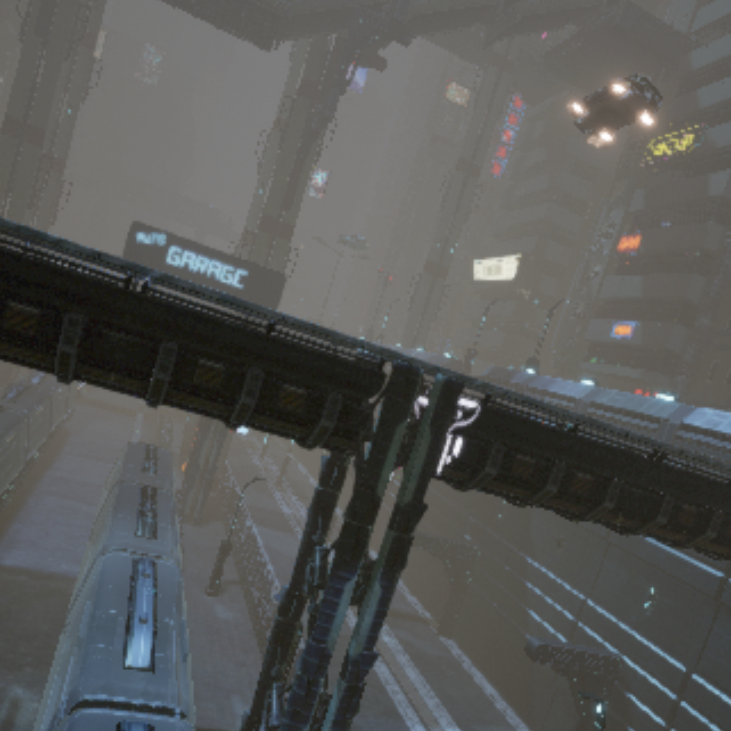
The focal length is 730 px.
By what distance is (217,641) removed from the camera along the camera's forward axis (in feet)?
89.4

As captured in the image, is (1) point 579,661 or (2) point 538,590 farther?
(2) point 538,590

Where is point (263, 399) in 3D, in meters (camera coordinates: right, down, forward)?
(-1.62, 0.63, 11.84)

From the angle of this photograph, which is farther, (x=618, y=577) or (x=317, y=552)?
(x=618, y=577)

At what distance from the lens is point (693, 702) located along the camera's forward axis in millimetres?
20166

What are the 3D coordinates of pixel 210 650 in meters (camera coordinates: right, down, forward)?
(-5.76, 10.70, 26.30)

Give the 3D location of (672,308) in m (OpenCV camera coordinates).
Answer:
(18.34, -3.16, 43.16)

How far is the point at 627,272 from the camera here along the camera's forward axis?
161ft

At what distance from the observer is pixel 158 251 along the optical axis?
37668 millimetres

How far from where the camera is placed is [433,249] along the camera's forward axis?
65548 mm

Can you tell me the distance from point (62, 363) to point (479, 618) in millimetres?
27410

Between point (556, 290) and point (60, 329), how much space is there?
61371 mm

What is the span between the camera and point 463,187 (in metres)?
65.7

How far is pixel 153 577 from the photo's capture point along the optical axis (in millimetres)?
17785

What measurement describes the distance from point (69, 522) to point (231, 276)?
1583 centimetres

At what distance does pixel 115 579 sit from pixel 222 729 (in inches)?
228

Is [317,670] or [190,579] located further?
[190,579]

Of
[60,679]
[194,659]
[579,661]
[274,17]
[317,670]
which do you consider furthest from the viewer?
[274,17]

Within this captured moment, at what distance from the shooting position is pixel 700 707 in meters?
19.9

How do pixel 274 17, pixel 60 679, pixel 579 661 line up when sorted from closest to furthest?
pixel 60 679 < pixel 579 661 < pixel 274 17

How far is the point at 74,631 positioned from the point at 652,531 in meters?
15.5

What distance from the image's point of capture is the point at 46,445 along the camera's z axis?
46046mm

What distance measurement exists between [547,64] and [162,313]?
57047 millimetres
